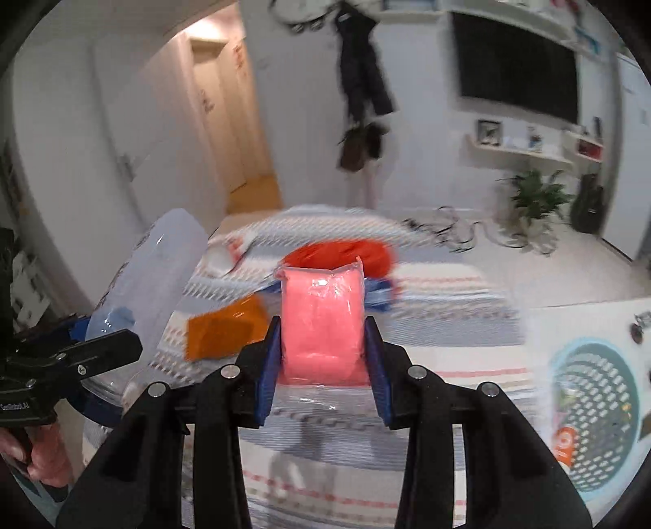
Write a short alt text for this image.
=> Black gripper jaws holding a pink plastic-wrapped packet above a striped cover in a bright room.
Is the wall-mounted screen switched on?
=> No, it's dark.
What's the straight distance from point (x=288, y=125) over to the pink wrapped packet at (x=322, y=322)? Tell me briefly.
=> A string stretched from point (x=288, y=125) to the pink wrapped packet at (x=322, y=322) would measure 179.2 centimeters.
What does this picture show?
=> A black gripper holds up a clear-wrapped item over a striped cloth in a white-walled room, with other packets, a clear container and a perforated basket around it.
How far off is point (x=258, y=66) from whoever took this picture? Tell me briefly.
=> Point (x=258, y=66) appears at a camera distance of 129.5 centimeters.
